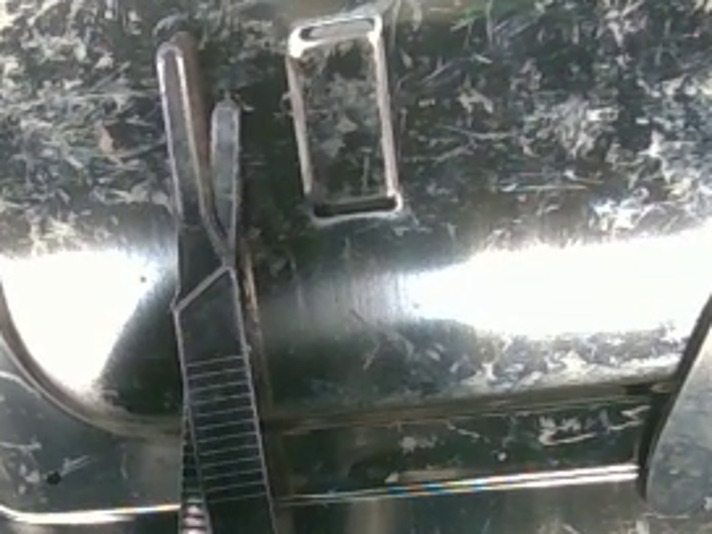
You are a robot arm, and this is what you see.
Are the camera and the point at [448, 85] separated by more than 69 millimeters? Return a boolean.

True

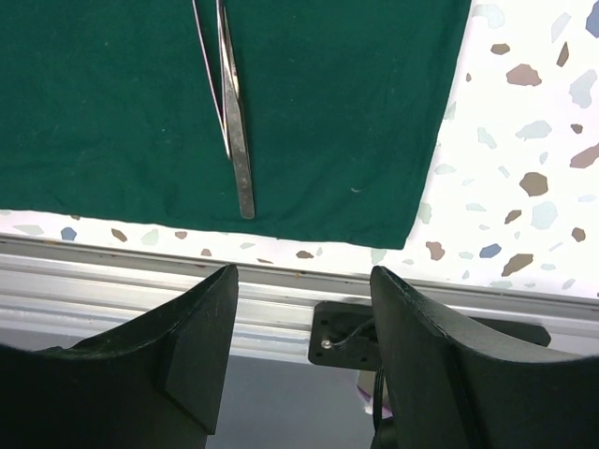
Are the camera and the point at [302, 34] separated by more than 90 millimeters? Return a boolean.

True

